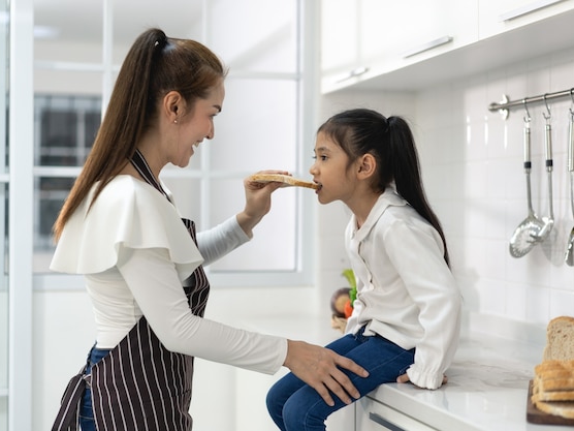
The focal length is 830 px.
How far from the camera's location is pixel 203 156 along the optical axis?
2.89 m

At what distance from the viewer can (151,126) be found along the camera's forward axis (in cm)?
152

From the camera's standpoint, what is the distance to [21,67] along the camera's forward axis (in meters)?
2.66

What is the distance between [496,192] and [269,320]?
85 cm

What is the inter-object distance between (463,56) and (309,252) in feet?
3.49

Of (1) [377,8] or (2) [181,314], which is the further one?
(1) [377,8]

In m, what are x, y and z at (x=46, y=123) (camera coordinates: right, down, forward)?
(-1.33, -0.51, 4.57)

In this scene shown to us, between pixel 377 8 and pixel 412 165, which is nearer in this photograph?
pixel 412 165

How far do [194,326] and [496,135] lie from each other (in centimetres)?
135

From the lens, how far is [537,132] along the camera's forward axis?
2237 mm

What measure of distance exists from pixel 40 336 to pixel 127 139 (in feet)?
4.77

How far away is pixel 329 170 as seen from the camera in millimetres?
1800

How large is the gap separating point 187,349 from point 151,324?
0.25 feet

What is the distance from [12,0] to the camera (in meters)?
2.66

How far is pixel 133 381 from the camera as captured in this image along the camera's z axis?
1476 millimetres

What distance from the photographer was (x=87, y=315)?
9.00 feet

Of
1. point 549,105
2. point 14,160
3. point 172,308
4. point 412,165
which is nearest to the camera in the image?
point 172,308

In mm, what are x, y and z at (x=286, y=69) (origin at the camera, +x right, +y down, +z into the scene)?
(-2, -532, 3024)

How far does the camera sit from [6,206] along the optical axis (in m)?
2.70

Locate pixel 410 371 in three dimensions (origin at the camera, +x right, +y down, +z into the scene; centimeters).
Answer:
(24, 30, 161)

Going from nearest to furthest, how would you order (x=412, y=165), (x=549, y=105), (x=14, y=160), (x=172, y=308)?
(x=172, y=308), (x=412, y=165), (x=549, y=105), (x=14, y=160)

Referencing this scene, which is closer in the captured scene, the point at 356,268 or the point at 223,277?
the point at 356,268

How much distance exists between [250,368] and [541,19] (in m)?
0.91
